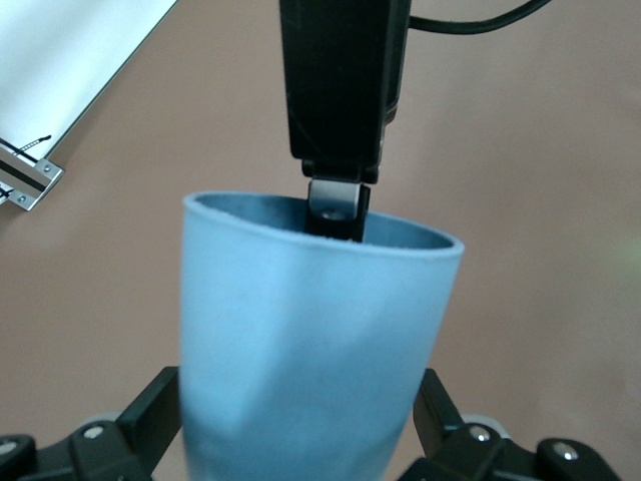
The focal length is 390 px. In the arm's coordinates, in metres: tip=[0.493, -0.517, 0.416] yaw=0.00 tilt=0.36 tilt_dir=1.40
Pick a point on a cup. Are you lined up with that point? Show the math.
Cup: pixel (309, 341)
Where the gripper would land: (299, 391)
Gap right in the image ~ 0.003 m
Gap up in the image ~ 0.020 m
Image right, in the arm's axes = (cos(yaw), sin(yaw)) = (cos(0.00), sin(0.00)) = (1.000, 0.000)
Image up, in the arm's axes = (-sin(yaw), cos(yaw)) = (0.000, 1.000)
Move = gap right * image right + gap up * image up = 0.003 * (1.000, 0.000) + 0.020 * (0.000, 1.000) = (0.003, 0.020) m
Goal = tip + move = (0.493, -0.517) + (0.003, 0.020) = (0.496, -0.497) m
Distance to move = sqrt(0.003**2 + 0.020**2) = 0.02022 m
Lined up (within 0.02 m)? 0.02022 >= 0.02, so no
